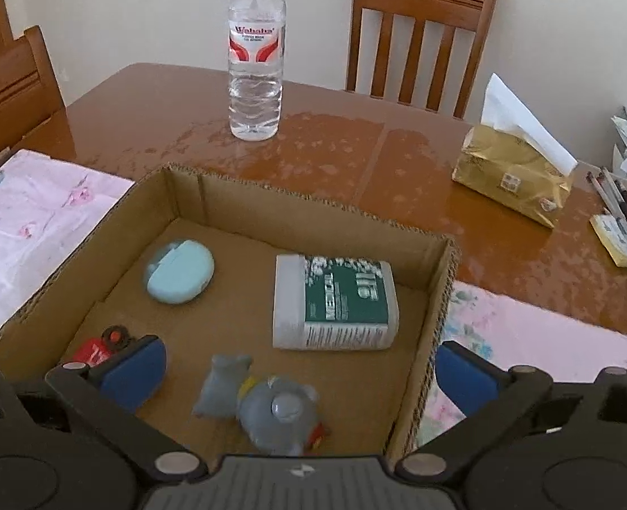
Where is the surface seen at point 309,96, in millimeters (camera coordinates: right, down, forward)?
(-6, -227, 572)

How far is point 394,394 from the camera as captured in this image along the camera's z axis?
0.272 metres

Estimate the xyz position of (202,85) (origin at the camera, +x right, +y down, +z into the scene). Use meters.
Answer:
(-0.168, -0.258, 0.589)

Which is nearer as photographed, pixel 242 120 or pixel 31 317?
pixel 31 317

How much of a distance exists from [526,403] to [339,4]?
1229 millimetres

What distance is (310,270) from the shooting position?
288mm

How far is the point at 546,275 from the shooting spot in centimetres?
37.2

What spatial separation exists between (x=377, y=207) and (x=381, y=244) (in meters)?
0.114

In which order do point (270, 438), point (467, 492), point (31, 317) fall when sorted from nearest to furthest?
point (467, 492)
point (270, 438)
point (31, 317)

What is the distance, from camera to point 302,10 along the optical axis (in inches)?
43.13

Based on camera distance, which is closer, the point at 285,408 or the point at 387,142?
the point at 285,408

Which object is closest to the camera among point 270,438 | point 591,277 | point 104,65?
point 270,438

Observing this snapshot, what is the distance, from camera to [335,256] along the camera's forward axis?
1.117 feet

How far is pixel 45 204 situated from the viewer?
39.6 centimetres

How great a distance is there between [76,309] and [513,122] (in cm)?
43.6

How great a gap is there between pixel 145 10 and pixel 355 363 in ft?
4.791

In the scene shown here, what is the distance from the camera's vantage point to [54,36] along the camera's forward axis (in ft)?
4.584

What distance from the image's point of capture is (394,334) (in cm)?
27.2

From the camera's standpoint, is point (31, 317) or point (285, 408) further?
point (31, 317)

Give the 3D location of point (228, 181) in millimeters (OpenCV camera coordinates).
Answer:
(-69, -59, 329)

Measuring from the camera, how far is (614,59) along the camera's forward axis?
0.859 meters

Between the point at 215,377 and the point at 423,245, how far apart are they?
0.574 ft

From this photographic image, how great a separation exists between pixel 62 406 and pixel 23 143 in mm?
582
